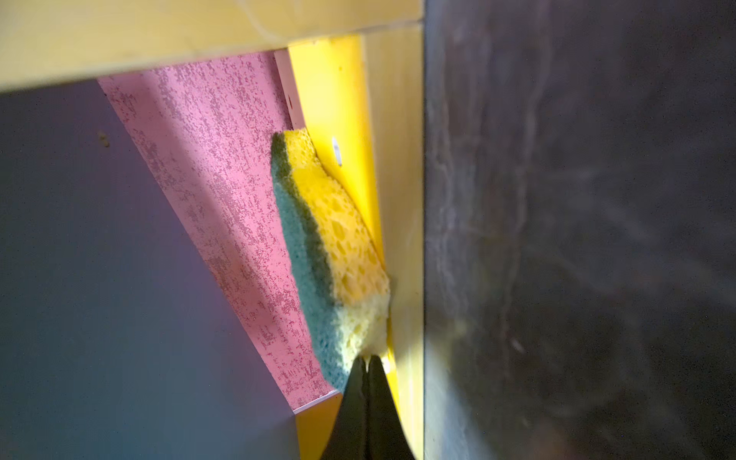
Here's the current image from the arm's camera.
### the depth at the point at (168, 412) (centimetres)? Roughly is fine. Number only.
15

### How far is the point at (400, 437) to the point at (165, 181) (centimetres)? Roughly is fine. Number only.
41

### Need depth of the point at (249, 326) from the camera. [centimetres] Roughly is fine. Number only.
52

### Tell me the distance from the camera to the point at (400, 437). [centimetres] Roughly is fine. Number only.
6

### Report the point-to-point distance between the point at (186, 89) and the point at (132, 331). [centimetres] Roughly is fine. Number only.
28

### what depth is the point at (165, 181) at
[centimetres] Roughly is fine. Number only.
35

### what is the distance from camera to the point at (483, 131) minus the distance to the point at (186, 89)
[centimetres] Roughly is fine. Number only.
-27

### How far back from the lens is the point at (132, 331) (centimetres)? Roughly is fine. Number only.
14

